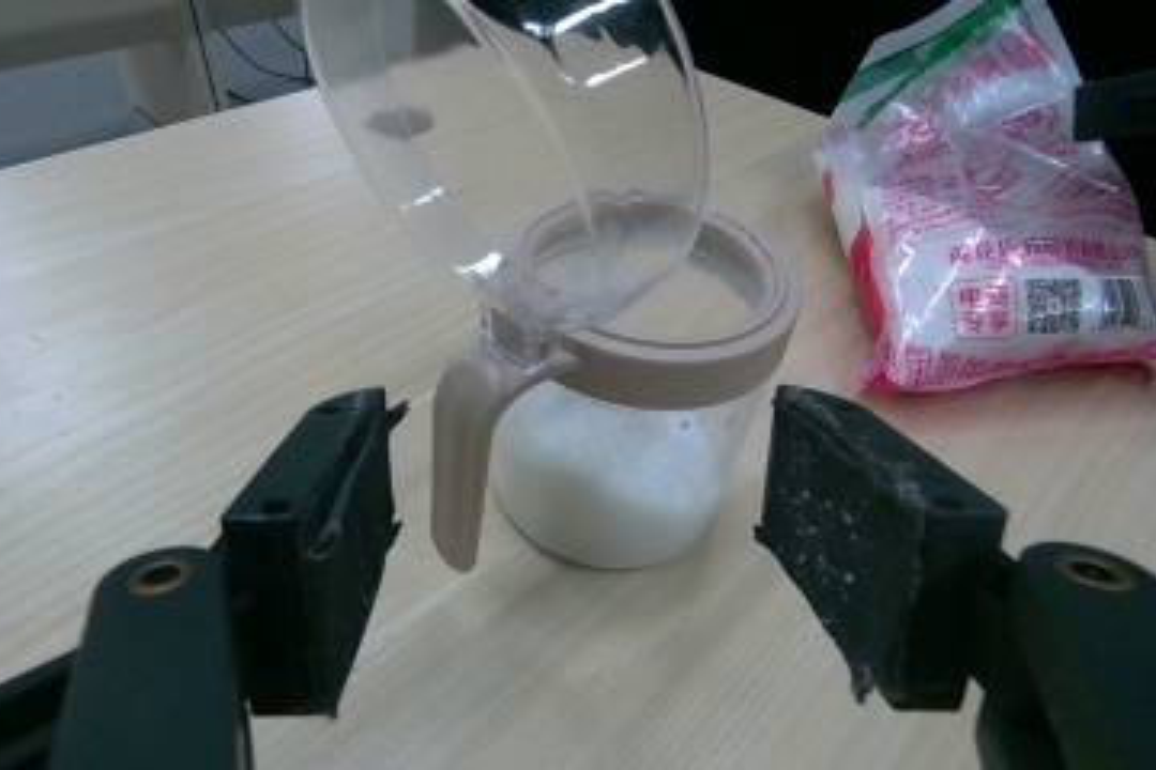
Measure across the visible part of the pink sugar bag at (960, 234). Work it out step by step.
Real size ≈ 12.7 cm
Edges: (855, 279), (1118, 168)
Size in pixels = √((1118 − 855)² + (279 − 168)²) = 285 px
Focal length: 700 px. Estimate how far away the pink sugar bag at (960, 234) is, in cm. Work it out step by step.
Depth = focal length × real size / size in pixels = 700 × 12.7 / 285 = 31.2 cm
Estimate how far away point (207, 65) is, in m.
1.501
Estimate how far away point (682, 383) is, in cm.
16.0
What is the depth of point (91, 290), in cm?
30.8
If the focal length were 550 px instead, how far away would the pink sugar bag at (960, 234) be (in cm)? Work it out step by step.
Depth = focal length × real size / size in pixels = 550 × 12.7 / 285 = 24.5 cm
